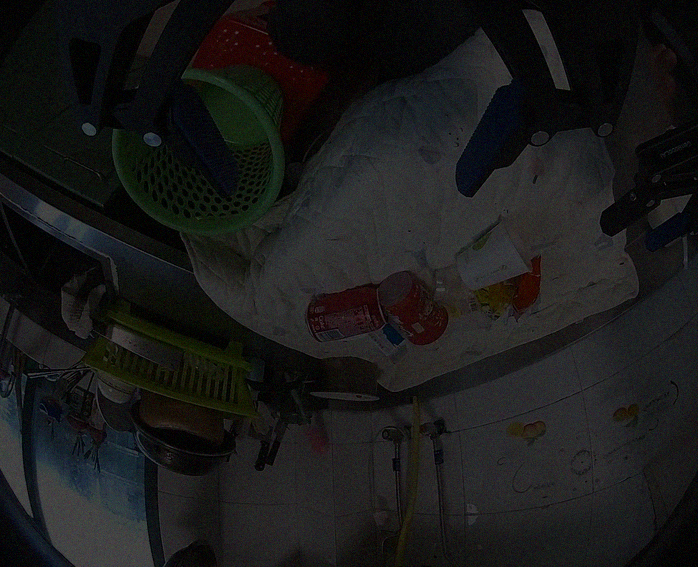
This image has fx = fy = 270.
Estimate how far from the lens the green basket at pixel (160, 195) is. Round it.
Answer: 36 centimeters.
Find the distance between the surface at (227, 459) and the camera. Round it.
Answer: 62 centimeters.
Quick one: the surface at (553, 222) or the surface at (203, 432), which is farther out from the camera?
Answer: The surface at (203, 432).
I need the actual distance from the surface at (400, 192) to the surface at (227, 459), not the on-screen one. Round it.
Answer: 88 centimeters.
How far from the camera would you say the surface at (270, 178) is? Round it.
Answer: 33 centimeters.
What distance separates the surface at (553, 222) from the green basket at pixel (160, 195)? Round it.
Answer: 61 centimeters.
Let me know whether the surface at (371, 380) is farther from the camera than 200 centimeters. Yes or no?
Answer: No.
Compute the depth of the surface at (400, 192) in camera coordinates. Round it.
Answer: 26 centimeters.
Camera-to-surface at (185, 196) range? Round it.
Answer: 39 centimeters.
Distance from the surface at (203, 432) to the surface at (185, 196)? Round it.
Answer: 47 centimeters.
